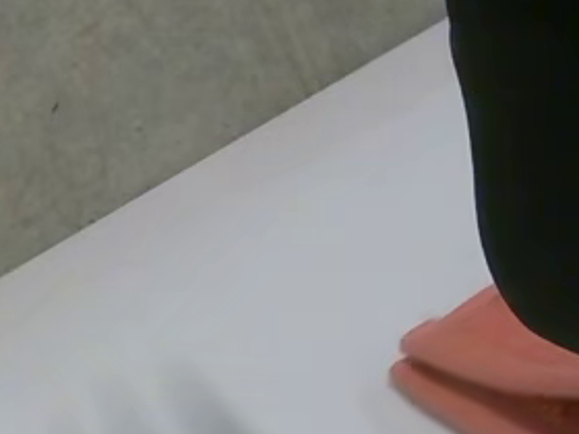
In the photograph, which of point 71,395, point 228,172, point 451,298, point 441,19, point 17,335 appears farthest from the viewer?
point 441,19

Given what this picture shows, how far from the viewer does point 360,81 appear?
2.274ft

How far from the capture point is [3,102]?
0.62 meters

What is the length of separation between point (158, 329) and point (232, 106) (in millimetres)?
316

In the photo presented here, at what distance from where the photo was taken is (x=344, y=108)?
2.116 ft

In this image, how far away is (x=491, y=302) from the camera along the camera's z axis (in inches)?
12.10

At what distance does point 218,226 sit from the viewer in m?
0.53

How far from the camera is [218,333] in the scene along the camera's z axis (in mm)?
393

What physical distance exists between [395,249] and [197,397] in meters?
0.12

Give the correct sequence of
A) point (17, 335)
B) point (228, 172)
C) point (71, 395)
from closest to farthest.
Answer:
point (71, 395) < point (17, 335) < point (228, 172)

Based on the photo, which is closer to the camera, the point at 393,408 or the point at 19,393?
the point at 393,408

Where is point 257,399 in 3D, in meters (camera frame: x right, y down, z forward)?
(-0.013, 0.073, 0.329)

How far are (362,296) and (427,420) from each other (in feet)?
0.32

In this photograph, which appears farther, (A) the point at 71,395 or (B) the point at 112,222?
(B) the point at 112,222

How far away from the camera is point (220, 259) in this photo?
0.48 metres

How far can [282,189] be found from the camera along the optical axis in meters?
0.54

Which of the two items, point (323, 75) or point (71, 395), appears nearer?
point (71, 395)

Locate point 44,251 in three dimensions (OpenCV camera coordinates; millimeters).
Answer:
(-204, 29, 659)

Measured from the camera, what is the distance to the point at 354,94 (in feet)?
2.19

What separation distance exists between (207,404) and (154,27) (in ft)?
1.32

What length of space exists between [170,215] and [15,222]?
14.8cm

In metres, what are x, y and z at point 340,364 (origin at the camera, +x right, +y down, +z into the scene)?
(0.019, 0.057, 0.327)

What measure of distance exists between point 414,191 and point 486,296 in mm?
138
